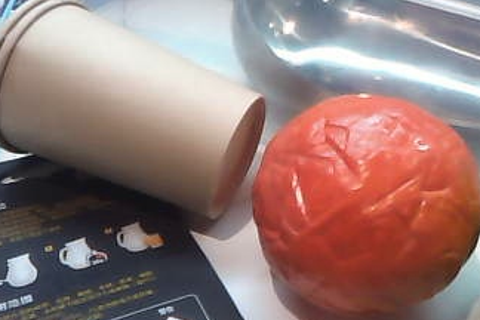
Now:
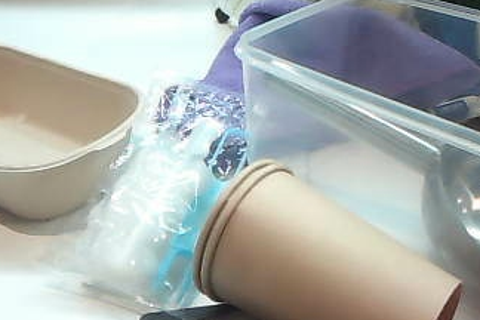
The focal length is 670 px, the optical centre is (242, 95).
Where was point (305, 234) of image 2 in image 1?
[96, 65]
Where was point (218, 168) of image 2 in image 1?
hidden
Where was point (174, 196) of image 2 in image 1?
out of view
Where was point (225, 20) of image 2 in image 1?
out of view
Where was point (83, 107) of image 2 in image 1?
out of view
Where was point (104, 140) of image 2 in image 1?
out of view
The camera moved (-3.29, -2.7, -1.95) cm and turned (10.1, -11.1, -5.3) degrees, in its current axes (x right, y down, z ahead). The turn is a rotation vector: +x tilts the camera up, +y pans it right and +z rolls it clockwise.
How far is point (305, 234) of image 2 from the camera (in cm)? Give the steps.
In image 1: (96, 65)
Lens distortion: small
Corrected for the turn = (96, 65) rotated by (-10.1, 11.1, 5.3) degrees = (226, 176)
Disparity in x = 226 - 305 = -79 px
Pixels from centre = 226 - 242 = -16 px
Depth = (focal length · move right - pixels from centre · move ahead) / disparity = (670 · (-3.29) - (-16) · (-1.95)) / (-79) = (-2204.3 - 31.2) / (-79) = -2235.5 / (-79) = 28.3 cm
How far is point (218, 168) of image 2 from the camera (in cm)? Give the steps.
In image 1: hidden, so can't triangulate
Depth ≈ 38.8 cm
